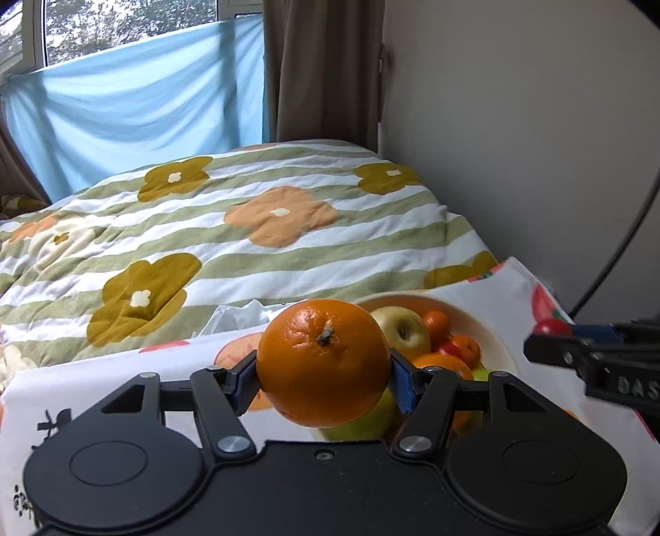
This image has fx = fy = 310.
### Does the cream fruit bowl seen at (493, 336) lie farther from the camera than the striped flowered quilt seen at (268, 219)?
no

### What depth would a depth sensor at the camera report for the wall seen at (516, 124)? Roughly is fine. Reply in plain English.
66 cm from the camera.

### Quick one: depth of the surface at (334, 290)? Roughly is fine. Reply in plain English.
The camera is 61 cm from the surface at (334, 290).

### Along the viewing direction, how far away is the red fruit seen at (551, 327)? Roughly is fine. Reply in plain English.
I'd estimate 15 cm.

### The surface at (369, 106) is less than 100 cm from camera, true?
no

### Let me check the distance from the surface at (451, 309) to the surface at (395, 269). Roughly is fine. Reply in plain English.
They're about 35 cm apart.

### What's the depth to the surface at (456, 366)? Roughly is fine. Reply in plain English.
Close to 19 cm.

